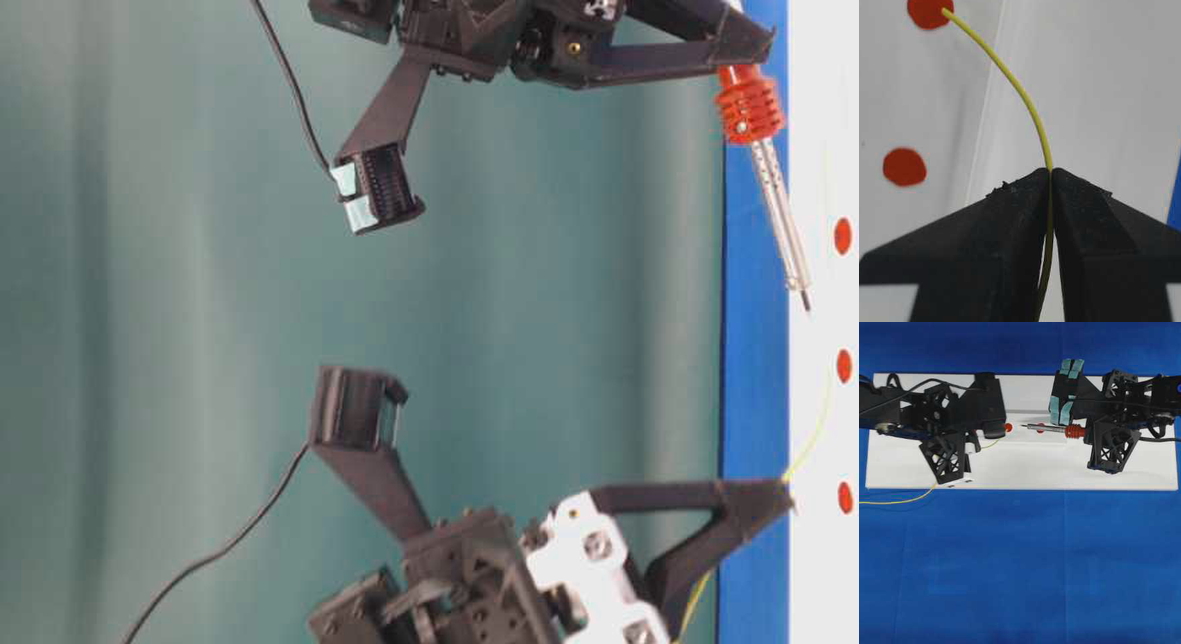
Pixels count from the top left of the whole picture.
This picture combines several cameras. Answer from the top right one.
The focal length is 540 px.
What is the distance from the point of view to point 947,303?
6.8 cm

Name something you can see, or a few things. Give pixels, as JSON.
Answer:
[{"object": "thin yellow solder", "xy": [1024, 98]}]

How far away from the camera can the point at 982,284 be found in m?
0.07

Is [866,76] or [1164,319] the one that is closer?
[1164,319]

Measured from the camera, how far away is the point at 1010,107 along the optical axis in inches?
9.23

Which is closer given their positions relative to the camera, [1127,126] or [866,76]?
[866,76]

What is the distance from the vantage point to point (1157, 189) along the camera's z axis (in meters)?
0.24

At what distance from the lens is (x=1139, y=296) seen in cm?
6.9

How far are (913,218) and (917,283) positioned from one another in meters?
0.15

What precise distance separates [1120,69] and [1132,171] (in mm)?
45

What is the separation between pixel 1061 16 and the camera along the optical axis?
231 millimetres

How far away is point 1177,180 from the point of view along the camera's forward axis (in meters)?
0.24

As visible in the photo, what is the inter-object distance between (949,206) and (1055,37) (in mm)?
84

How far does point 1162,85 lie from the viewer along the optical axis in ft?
0.77

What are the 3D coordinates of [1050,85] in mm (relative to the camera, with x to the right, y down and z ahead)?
(13, -33, 234)

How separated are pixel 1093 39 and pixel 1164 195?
7.6cm

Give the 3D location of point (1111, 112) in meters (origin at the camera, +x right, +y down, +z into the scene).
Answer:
(0.040, -0.021, 0.236)

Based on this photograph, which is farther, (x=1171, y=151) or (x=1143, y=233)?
(x=1171, y=151)
